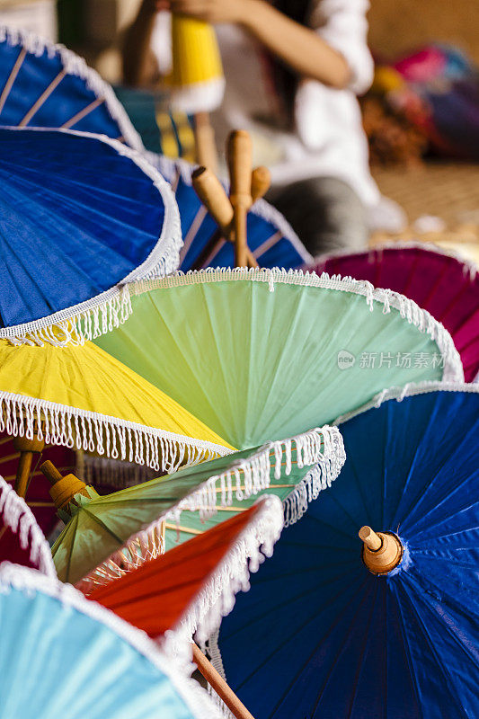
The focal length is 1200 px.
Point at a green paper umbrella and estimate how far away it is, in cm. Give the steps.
Pixel: (276, 347)
Endpoints: (98, 341), (456, 352)
Size in the image = sqrt((456 - 98)^2 + (352 - 341)^2) = 358 px
Real size: about 43.0 cm
Depth = focal length * real size / size in the image = 1200 * 43.0 / 358 = 144.1 cm
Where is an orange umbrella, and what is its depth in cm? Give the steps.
Pixel: (197, 575)
Endpoints: (127, 620), (281, 519)
Size in the image = sqrt((281 - 127)^2 + (620 - 519)^2) = 184 px
Real size: about 17.2 cm
Depth = focal length * real size / size in the image = 1200 * 17.2 / 184 = 112.2 cm
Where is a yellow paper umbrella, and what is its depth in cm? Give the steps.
Pixel: (196, 79)
Endpoints: (189, 18), (212, 169)
Size in the image = sqrt((212 - 189)^2 + (169 - 18)^2) = 153 px
Real size: about 28.6 cm
Depth = focal length * real size / size in the image = 1200 * 28.6 / 153 = 224.3 cm
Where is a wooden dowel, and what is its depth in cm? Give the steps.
Pixel: (239, 189)
Endpoints: (239, 129), (241, 266)
Size in the image = sqrt((241 - 239)^2 + (266 - 129)^2) = 137 px
Real size: about 18.0 cm
Depth = focal length * real size / size in the image = 1200 * 18.0 / 137 = 157.7 cm
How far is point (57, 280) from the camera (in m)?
1.414
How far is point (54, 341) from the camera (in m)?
1.419
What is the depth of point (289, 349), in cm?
143.7
